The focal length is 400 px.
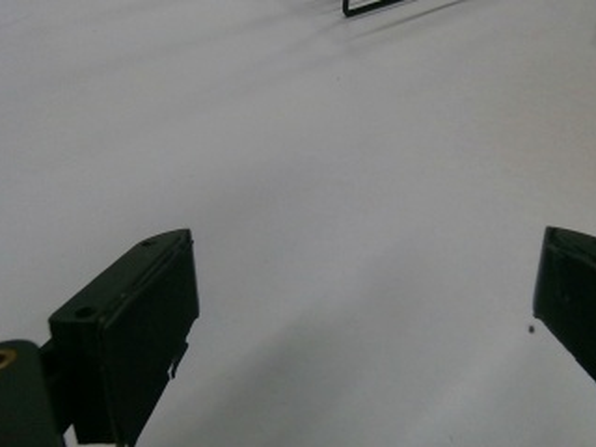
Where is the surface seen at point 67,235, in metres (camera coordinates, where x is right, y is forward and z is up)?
(-0.089, 0.162, -0.005)

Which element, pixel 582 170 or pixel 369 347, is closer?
pixel 369 347

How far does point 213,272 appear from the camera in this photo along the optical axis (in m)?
0.152

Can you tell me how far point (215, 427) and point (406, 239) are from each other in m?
0.097

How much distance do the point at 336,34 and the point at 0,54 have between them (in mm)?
200

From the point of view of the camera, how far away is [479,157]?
0.638 feet

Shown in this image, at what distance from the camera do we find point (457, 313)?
14.2cm

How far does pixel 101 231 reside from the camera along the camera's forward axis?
163mm

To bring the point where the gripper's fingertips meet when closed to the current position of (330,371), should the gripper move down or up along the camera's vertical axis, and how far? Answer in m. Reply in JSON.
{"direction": "down", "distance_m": 0.041}

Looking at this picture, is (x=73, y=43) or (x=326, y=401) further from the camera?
(x=73, y=43)

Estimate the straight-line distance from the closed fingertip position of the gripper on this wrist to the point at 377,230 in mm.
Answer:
56

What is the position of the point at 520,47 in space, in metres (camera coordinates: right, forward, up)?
(0.151, 0.264, 0.120)

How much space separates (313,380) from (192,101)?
0.519ft

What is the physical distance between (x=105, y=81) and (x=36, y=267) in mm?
121

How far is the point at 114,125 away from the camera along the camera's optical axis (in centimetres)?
20.4

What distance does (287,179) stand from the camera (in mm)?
183

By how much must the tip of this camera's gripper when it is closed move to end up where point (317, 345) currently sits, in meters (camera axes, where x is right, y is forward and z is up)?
(-0.010, 0.023, -0.034)

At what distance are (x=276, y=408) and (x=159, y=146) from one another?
0.132 m

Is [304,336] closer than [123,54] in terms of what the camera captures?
Yes

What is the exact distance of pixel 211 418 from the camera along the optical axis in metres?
0.121

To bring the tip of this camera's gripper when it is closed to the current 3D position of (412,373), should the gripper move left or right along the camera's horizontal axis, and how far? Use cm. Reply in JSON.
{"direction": "right", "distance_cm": 2.0}

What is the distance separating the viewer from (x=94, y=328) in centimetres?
6.1

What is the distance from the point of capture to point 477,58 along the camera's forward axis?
252 mm

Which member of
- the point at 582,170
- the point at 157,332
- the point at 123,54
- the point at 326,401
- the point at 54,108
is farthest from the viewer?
the point at 123,54

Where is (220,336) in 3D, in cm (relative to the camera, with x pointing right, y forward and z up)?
(-2.6, 13.7, -3.8)

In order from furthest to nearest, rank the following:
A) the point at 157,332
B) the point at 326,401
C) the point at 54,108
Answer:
the point at 54,108
the point at 326,401
the point at 157,332

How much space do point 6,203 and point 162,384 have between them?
0.137 metres
